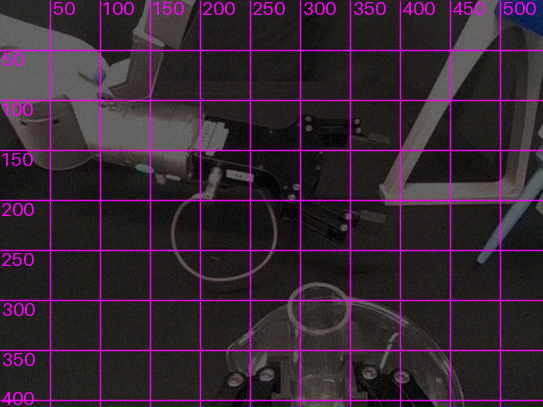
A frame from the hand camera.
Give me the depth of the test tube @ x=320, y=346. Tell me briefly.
Approximately 0.139m.
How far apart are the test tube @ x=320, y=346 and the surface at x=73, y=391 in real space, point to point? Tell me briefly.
Around 0.236m.
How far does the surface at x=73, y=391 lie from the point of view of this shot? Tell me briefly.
Somewhere near 0.306m.
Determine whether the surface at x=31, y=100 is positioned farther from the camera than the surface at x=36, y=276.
No.
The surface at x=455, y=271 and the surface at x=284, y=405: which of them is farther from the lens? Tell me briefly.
I'd go with the surface at x=455, y=271.
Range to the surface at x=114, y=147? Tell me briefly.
About 0.338m.
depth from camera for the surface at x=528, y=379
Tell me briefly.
Around 0.333m.
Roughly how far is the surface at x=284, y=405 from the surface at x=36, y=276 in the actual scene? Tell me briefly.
Approximately 0.321m.
